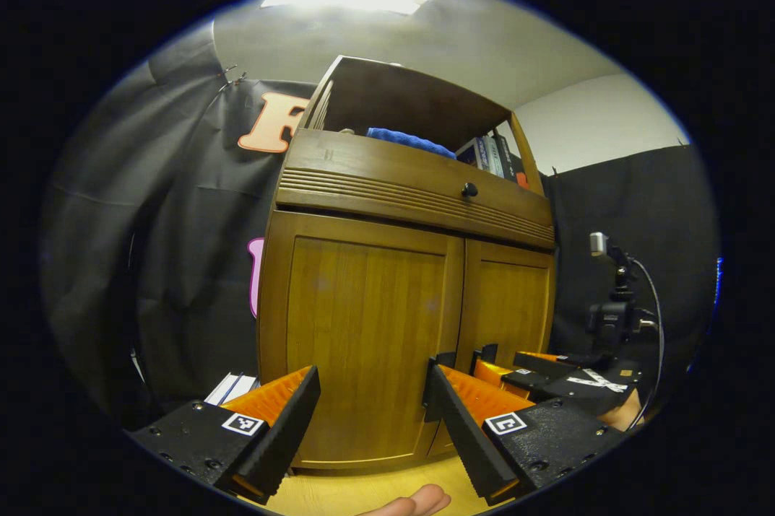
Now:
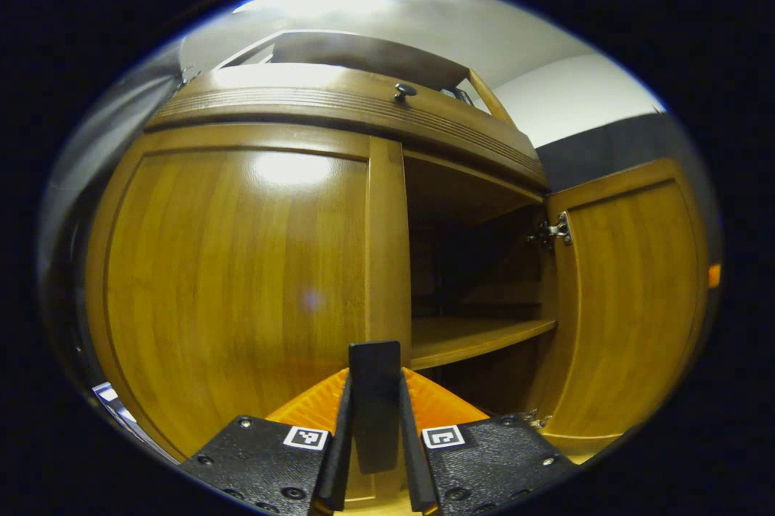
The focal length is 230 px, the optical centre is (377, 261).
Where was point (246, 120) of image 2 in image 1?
[370, 219]
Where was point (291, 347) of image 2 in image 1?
[403, 356]
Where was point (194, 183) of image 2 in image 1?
[350, 272]
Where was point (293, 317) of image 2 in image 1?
[406, 342]
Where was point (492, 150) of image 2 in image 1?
[518, 230]
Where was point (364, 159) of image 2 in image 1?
[442, 255]
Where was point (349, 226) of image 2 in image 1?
[434, 297]
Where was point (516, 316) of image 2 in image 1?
hidden
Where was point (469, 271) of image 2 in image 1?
hidden
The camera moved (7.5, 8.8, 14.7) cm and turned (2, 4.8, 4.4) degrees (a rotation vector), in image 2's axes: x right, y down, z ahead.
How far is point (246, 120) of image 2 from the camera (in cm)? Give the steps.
Match in image 1: (370, 219)
Lens distortion: too large to triangulate
Depth ≈ 13.8 cm
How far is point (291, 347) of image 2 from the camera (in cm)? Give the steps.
Match in image 1: (403, 356)
Lens distortion: too large to triangulate
Depth ≈ 12.7 cm
